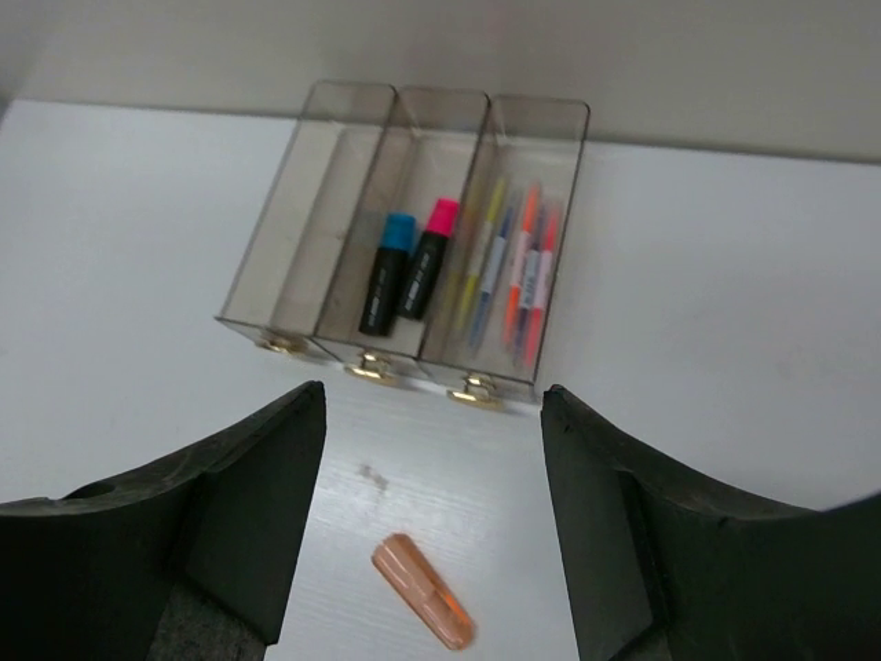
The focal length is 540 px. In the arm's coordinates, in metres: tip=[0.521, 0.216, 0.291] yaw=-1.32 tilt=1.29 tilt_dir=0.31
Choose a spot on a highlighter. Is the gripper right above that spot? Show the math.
Highlighter: at (395, 244)
Where the gripper would land: (519, 498)
Gap right in the image ≈ -0.089 m
Gap up in the image ≈ 0.198 m
Image right, in the arm's axes = (cos(yaw), sin(yaw)) = (cos(-1.32), sin(-1.32)) = (0.248, -0.969)
Image up, in the arm's axes = (-sin(yaw), cos(yaw)) = (0.969, 0.248)
Move = gap right * image right + gap up * image up = -0.089 * (0.248, -0.969) + 0.198 * (0.969, 0.248) = (0.170, 0.135) m
Goal = tip + move = (0.521, 0.216) + (0.170, 0.135) = (0.691, 0.351) m
Length of the move = sqrt(0.170^2 + 0.135^2) = 0.217 m
Lined up (within 0.02 m)? 0.217 >= 0.02, so no
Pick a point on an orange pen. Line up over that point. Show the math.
Orange pen: at (530, 210)
Where the gripper would land: (519, 498)
Gap right in the image ≈ 0.022 m
Gap up in the image ≈ 0.226 m
Image right, in the arm's axes = (cos(yaw), sin(yaw)) = (cos(-1.32), sin(-1.32)) = (0.248, -0.969)
Image up, in the arm's axes = (-sin(yaw), cos(yaw)) = (0.969, 0.248)
Move = gap right * image right + gap up * image up = 0.022 * (0.248, -0.969) + 0.226 * (0.969, 0.248) = (0.224, 0.035) m
Goal = tip + move = (0.521, 0.216) + (0.224, 0.035) = (0.745, 0.251) m
Length of the move = sqrt(0.224^2 + 0.035^2) = 0.227 m
Lined up before moving (within 0.02 m)? 0.227 >= 0.02, so no
